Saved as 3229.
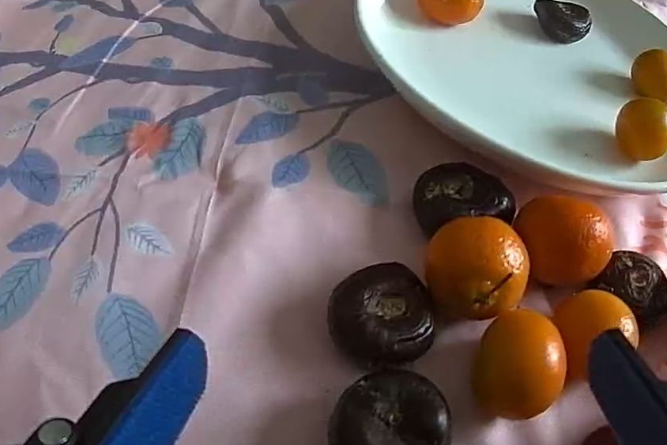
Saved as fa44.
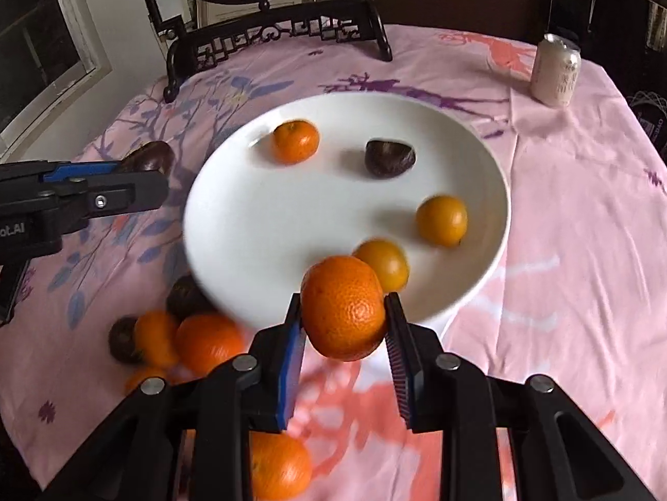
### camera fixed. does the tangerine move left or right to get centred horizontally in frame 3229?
Left.

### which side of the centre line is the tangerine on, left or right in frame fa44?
Left.

